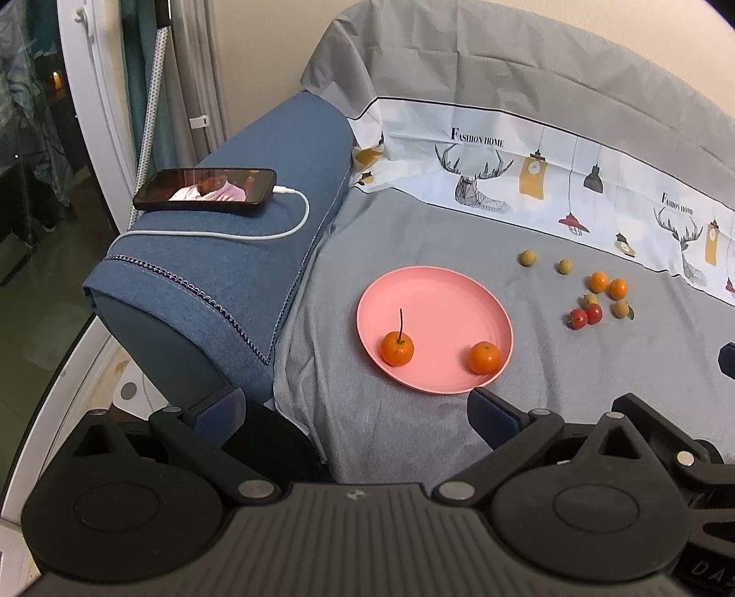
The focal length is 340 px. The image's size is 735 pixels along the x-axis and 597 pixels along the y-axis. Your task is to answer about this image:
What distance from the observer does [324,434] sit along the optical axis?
0.337 m

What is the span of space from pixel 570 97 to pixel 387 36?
43.3cm

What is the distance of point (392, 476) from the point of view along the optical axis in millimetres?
315

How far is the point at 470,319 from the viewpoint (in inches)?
17.34

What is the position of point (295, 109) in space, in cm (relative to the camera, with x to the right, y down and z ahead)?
(-12.6, -39.0, 58.3)

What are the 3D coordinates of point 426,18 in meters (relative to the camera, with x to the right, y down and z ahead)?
(0.146, -0.632, 0.536)

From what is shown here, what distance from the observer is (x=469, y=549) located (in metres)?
0.043

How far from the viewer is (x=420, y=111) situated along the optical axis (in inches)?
25.97

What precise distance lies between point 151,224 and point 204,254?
0.081 m

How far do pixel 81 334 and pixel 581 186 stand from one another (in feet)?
4.831

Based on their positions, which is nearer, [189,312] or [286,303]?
[189,312]

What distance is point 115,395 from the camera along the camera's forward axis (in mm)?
778

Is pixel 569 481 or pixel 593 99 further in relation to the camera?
pixel 593 99

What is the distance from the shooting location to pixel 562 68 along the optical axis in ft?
1.715

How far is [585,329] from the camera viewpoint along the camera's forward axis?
44.2 cm

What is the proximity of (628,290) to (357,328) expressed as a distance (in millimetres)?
526

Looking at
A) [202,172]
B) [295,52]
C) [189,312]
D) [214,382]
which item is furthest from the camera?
[295,52]
